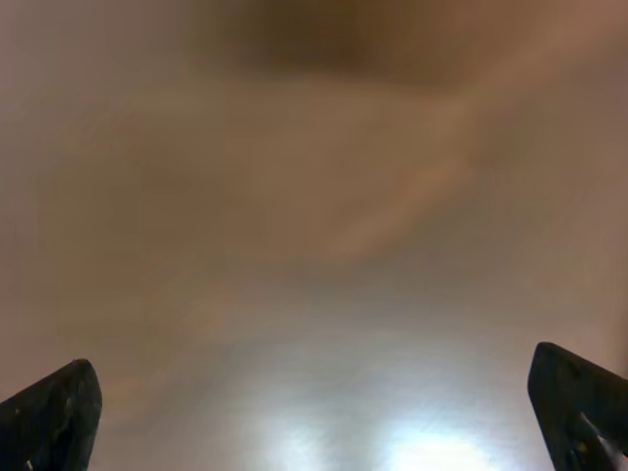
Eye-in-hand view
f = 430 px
Subtracting the depth of the spot at column 59, row 414 from that of the spot at column 309, row 229 gives 6.4 inches.
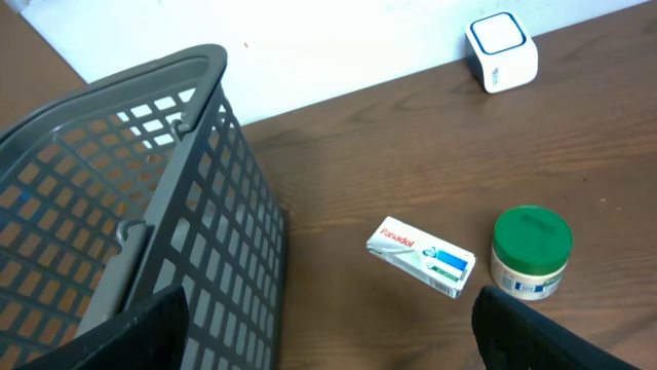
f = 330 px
Subtracting the depth of the spot at column 245, row 230 from that of the spot at column 451, row 151 gives 7.0 inches.
